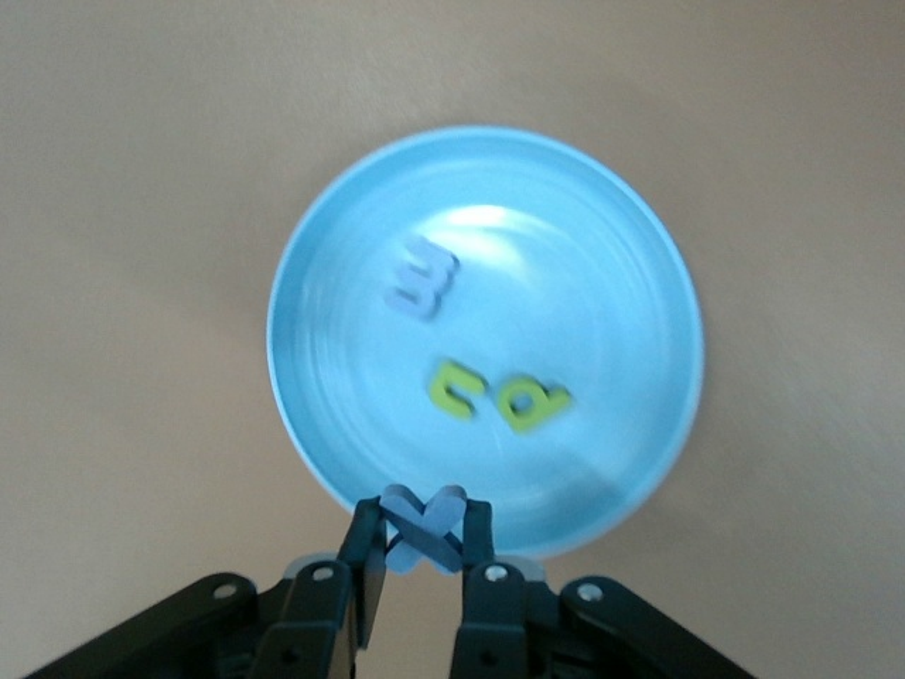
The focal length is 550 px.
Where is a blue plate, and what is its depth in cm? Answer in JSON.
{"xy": [485, 317], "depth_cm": 26.5}
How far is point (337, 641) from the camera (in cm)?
9.0
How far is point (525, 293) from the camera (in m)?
0.259
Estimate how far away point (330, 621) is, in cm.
9.5
